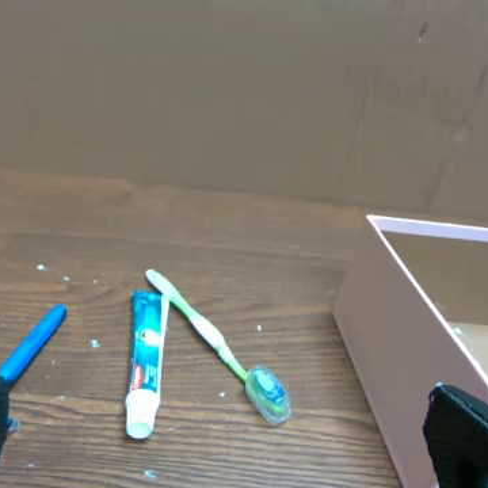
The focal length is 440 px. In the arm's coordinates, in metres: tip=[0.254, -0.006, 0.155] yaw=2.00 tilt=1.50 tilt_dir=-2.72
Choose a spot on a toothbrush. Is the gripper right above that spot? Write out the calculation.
Toothbrush: at (265, 388)
Spot straight below the gripper: below the image
Error right in the image ≈ 0.058 m
Error up in the image ≈ 0.145 m
Image right, in the arm's axes = (cos(yaw), sin(yaw)) = (cos(2.00), sin(2.00)) = (-0.416, 0.909)
Image up, in the arm's axes = (-sin(yaw), cos(yaw)) = (-0.909, -0.416)
Move = error right × image right + error up × image up = 0.058 × (-0.416, 0.909) + 0.145 × (-0.909, -0.416) = (-0.156, -0.008) m
Goal = tip + move = (0.254, -0.006) + (-0.156, -0.008) = (0.098, -0.014) m
Length of the move = √((-0.156)² + (-0.008)²) = 0.156 m
Lined up (within 0.02 m)? 0.156 ≥ 0.02, so no
